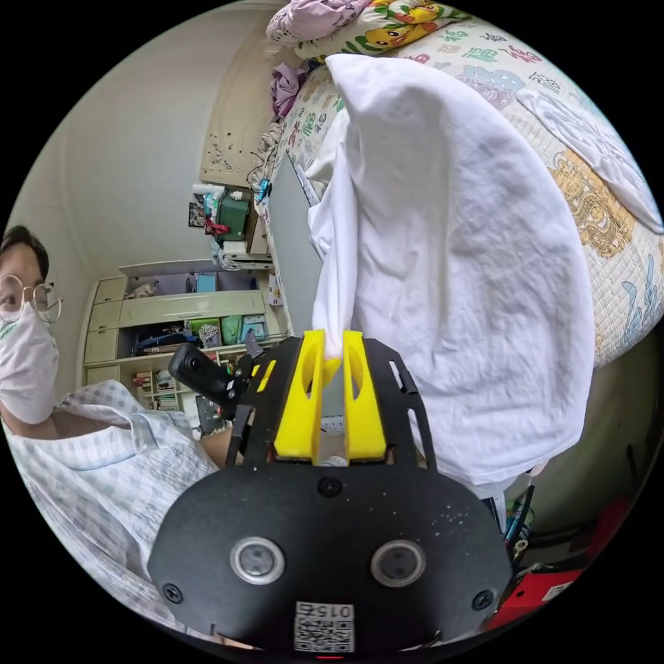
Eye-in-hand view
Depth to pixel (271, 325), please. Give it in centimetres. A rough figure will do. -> Depth: 267 cm.
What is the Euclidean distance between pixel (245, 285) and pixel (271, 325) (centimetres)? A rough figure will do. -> Around 96 cm.
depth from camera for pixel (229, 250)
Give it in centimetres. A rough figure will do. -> About 185 cm from the camera.
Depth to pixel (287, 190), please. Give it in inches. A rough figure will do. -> It's about 35 in away.
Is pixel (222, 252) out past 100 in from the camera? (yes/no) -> no
